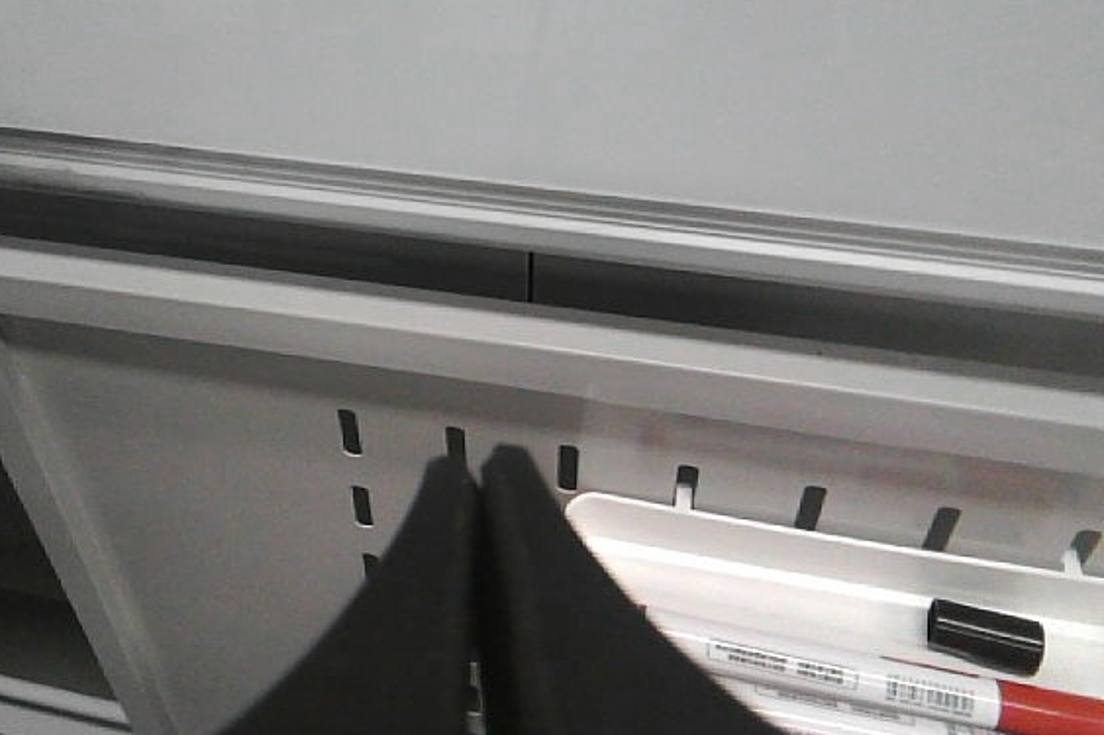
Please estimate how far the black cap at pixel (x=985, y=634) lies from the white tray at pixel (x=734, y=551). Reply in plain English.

Taking depth into account, the black cap at pixel (x=985, y=634) and the white tray at pixel (x=734, y=551) are 81 mm apart.

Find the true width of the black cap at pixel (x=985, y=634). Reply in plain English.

From the image, the width of the black cap at pixel (x=985, y=634) is estimated at 19 mm.

